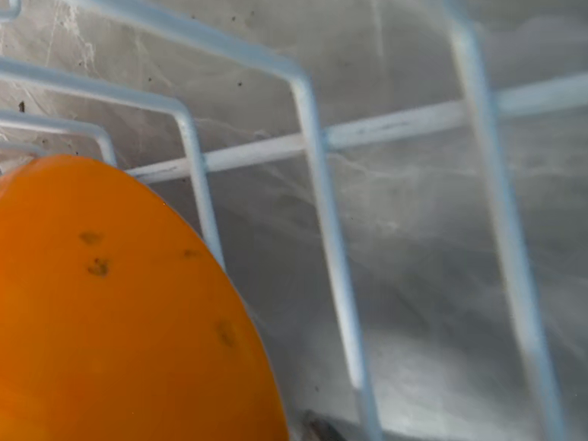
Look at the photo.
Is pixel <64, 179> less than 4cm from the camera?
No.

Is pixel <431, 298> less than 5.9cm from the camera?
No.

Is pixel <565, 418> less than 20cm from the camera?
Yes.

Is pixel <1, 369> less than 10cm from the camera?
Yes.

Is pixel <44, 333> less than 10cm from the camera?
Yes.

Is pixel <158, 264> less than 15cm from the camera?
Yes.

